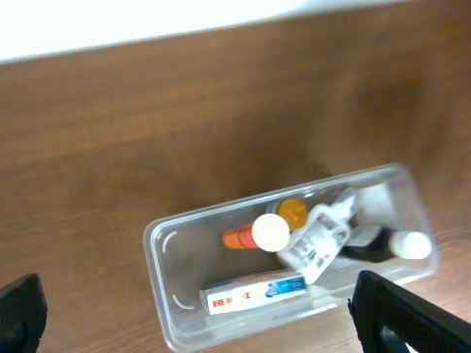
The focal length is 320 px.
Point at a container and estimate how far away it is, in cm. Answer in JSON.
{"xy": [191, 263], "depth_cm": 42.0}
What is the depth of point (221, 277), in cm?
42.2
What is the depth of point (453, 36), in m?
0.562
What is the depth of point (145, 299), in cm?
40.6
